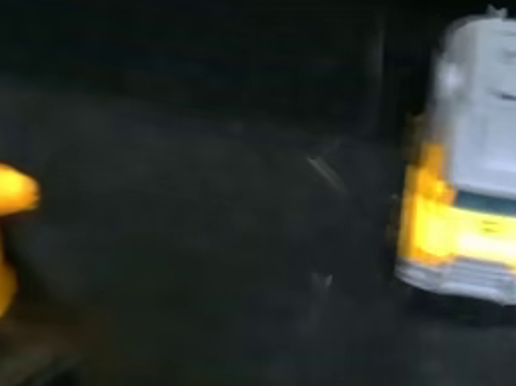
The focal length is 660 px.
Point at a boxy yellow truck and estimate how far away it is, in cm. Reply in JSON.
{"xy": [482, 213], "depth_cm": 23.8}
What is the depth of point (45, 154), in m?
0.303
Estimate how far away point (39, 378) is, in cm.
8.9
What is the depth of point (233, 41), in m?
0.342
